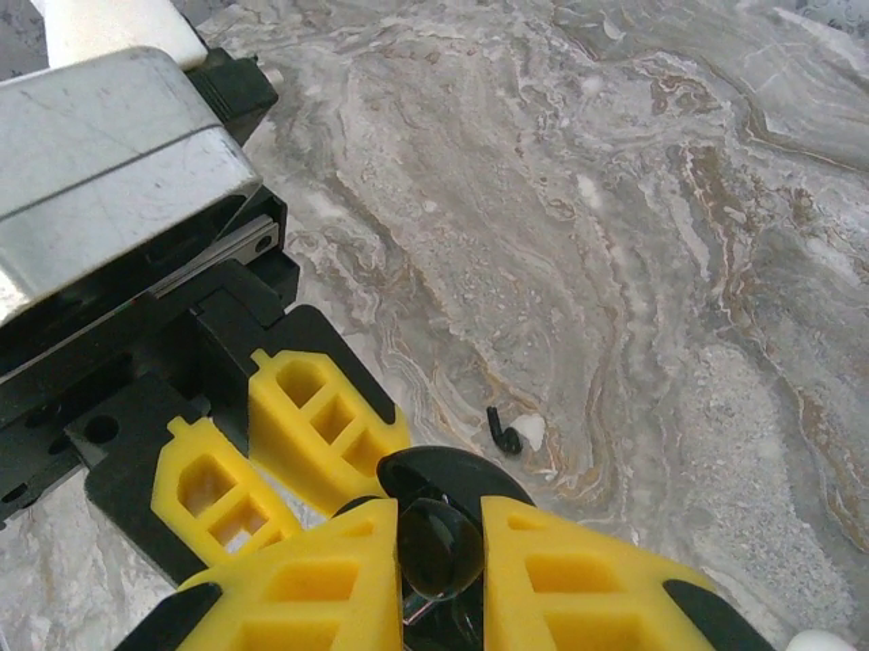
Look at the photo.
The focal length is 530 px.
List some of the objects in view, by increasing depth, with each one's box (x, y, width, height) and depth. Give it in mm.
small black hook: [486, 407, 37, 49]; 295 mm
white fragment: [511, 414, 35, 38]; 307 mm

